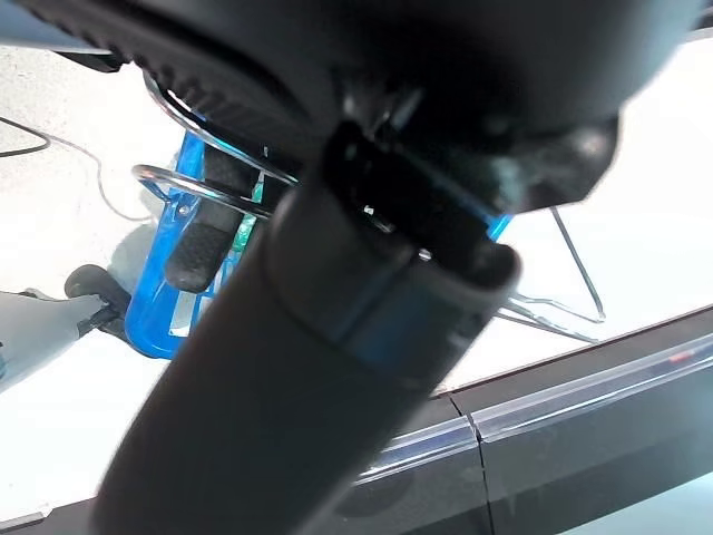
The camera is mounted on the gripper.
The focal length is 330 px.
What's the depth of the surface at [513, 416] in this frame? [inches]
22.1 in.
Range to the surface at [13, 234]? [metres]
0.481 m.
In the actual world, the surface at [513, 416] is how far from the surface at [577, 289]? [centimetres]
27.9 cm.
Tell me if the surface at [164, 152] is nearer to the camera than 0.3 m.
No.
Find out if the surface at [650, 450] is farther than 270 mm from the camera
Yes.
